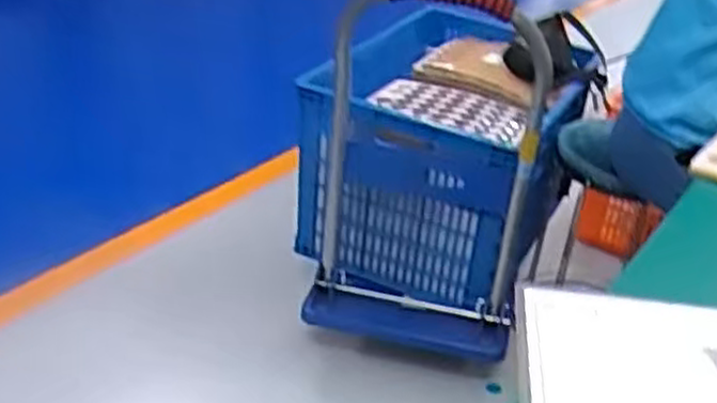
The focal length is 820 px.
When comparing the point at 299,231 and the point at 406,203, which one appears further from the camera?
the point at 299,231

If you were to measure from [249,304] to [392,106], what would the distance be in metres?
0.61

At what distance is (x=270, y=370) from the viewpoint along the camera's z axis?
187.1 centimetres

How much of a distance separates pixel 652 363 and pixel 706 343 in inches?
2.58

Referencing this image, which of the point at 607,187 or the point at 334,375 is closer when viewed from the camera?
the point at 607,187

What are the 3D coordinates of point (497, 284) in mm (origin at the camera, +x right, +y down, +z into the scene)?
(278, 167, 1601)

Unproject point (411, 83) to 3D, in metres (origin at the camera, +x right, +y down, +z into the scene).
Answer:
(0.116, -0.242, 1.737)

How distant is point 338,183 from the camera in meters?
1.56

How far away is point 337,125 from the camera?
4.779 feet

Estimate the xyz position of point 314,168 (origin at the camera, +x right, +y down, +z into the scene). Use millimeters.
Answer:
(-82, -61, 1641)

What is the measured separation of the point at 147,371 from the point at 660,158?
4.320 ft

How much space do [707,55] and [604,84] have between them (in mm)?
556

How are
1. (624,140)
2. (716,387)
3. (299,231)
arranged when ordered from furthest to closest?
1. (299,231)
2. (624,140)
3. (716,387)

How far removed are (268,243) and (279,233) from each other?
4.7cm

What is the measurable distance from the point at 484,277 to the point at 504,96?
37.9cm

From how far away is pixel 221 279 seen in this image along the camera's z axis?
204.3 cm

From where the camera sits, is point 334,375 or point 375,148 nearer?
point 375,148

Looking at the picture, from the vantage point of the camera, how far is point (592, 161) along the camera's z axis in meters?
1.57

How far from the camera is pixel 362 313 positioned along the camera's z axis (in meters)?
1.62

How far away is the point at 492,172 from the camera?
1.45m

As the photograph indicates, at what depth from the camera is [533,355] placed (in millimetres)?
660

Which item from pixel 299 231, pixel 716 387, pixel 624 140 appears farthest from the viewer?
pixel 299 231

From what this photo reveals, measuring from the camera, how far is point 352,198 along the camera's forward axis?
62.27 inches
